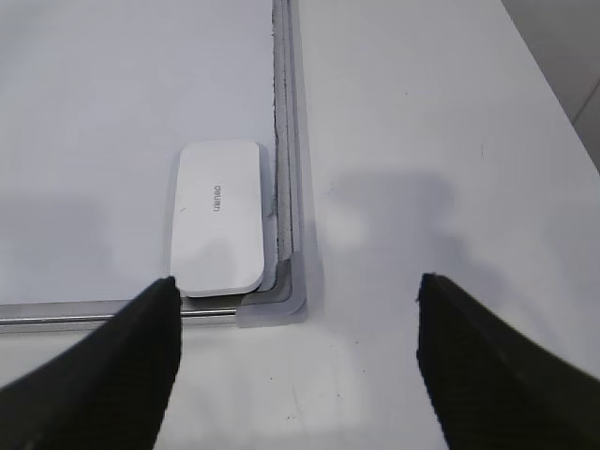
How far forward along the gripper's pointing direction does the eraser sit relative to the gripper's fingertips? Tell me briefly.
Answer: 19.6 cm forward.
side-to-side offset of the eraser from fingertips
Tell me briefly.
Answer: Should be 5.3 cm to the left.
